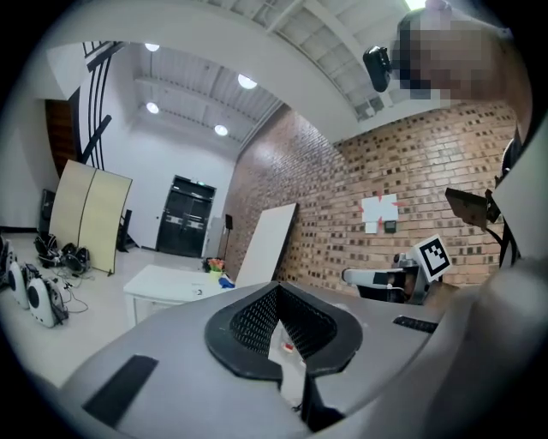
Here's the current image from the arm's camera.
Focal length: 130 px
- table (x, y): (163, 282)
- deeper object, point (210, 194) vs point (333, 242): Point (210, 194).
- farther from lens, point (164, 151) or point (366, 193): Point (164, 151).
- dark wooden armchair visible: No.
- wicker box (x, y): Not in view.
